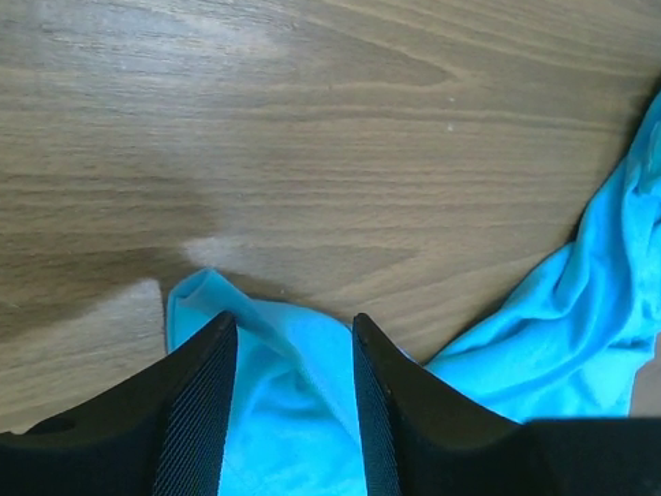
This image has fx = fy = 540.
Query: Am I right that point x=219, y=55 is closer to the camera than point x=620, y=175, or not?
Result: Yes
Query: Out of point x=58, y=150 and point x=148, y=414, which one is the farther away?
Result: Point x=58, y=150
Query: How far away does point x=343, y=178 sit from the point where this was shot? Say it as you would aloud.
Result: Nineteen centimetres
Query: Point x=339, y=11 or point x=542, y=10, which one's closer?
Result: Point x=339, y=11
